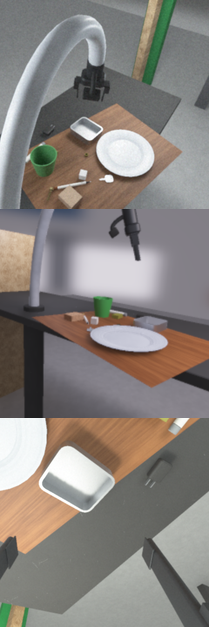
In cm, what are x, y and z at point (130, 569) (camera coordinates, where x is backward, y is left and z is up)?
(-197.2, -26.9, -50.9)

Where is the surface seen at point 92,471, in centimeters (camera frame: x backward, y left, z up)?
(-33.3, 2.3, 9.7)

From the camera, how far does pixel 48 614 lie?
7.961 feet

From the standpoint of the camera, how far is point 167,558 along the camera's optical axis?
6.284ft

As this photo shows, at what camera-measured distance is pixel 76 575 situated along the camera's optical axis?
1.824 ft

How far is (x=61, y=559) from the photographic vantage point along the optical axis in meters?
0.497

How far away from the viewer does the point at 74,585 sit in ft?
1.945

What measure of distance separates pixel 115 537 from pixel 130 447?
0.227 metres

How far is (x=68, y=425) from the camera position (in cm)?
27.7

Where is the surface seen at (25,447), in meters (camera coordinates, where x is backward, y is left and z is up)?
(-0.280, 0.130, 0.124)

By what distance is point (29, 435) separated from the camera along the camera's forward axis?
0.881 ft

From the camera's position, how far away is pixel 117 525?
440mm

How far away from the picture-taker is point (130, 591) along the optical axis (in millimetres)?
2284
